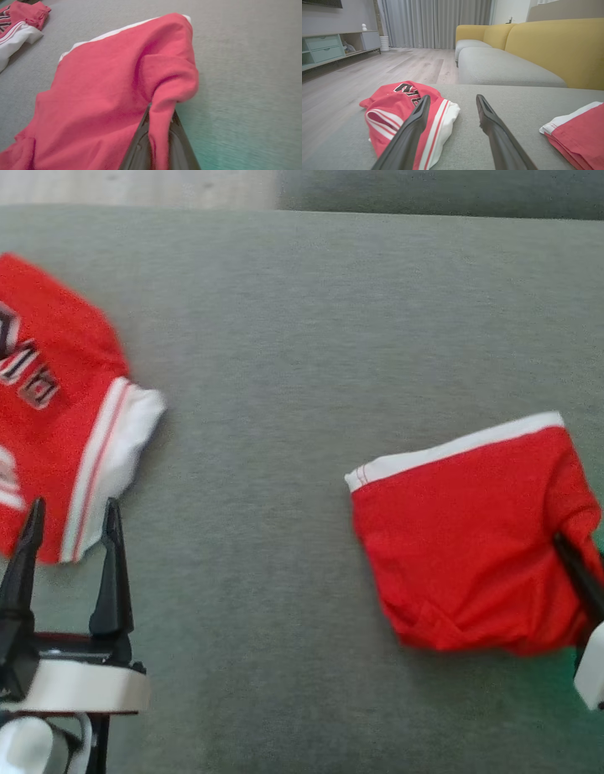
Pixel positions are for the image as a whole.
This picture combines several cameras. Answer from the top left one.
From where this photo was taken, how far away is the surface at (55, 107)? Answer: 13.2 cm
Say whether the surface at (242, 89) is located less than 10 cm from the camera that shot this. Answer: no
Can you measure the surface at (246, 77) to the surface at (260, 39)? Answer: 6.7 cm
